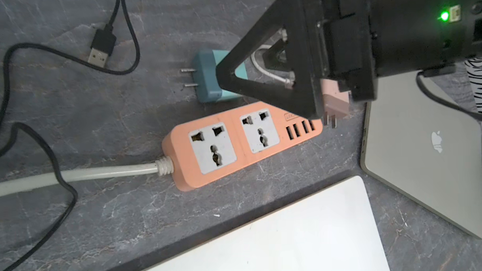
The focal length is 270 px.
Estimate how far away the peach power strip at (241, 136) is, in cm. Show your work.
Physical size ≈ 4.8 cm
Edge pixels: (230, 109), (252, 163)
Size in the image = √((252 - 230)² + (163 - 109)²) = 58 px
Depth = focal length · physical size / size in the image = 270 · 4.8 / 58 = 22.3 cm
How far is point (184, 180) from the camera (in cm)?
20.3
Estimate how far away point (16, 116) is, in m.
0.181
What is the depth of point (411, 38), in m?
0.141
